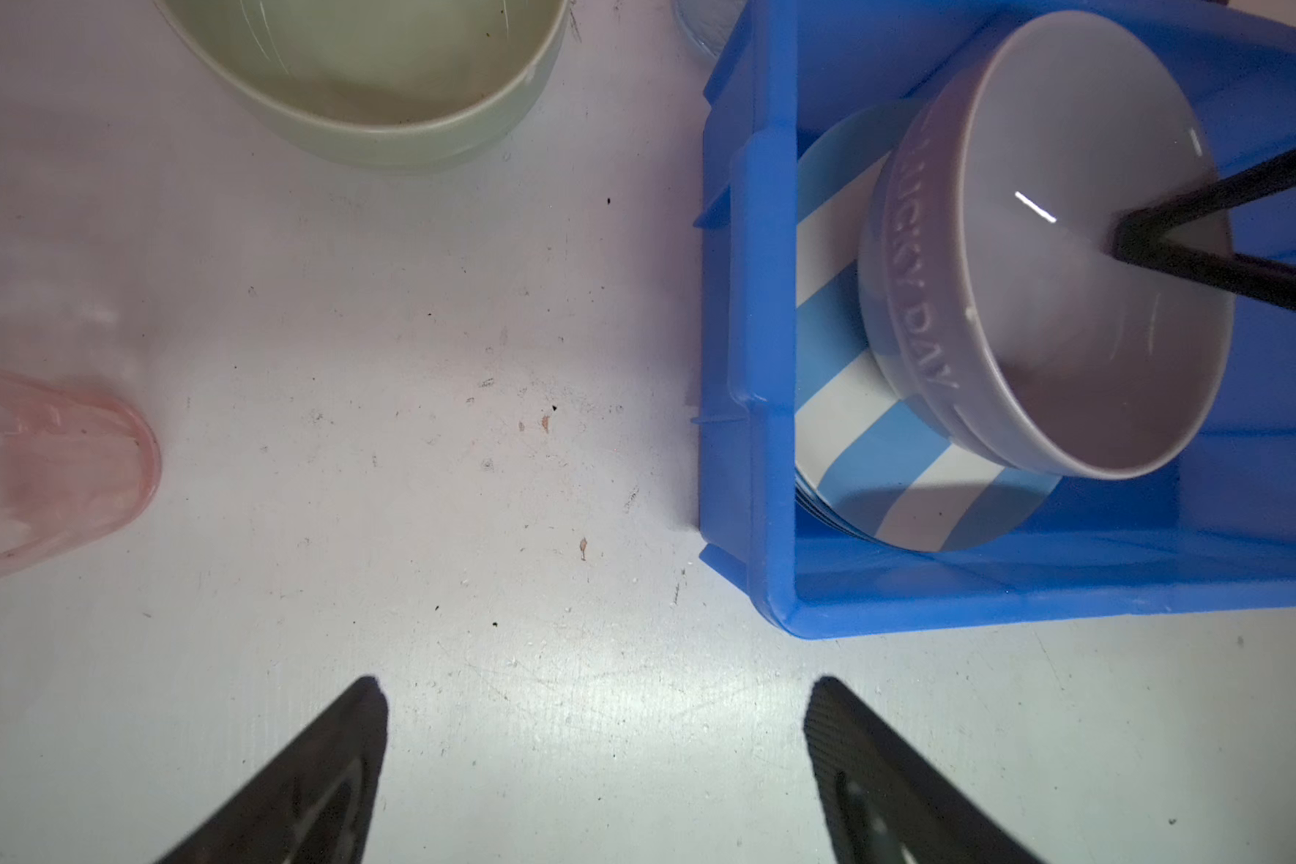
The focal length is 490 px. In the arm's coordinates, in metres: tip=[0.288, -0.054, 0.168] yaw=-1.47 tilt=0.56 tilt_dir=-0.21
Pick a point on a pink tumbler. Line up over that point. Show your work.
Pink tumbler: pixel (19, 468)
Where the gripper would land: (534, 557)
Error right in the image ≈ -0.167 m
Error up in the image ≈ 0.044 m
Image right, in the arm's axes = (cos(yaw), sin(yaw)) = (cos(-1.47), sin(-1.47)) = (0.101, -0.995)
Image up, in the arm's axes = (-sin(yaw), cos(yaw)) = (0.995, 0.101)
Move = error right · image right + error up · image up = -0.167 · (0.101, -0.995) + 0.044 · (0.995, 0.101) = (0.027, 0.171) m
New position = tip + move = (0.288, -0.054) + (0.027, 0.171) = (0.315, 0.117) m
Distance to move = √(0.027² + 0.171²) = 0.173 m
Lined up already (within 0.02 m)? 0.173 ≥ 0.02, so no
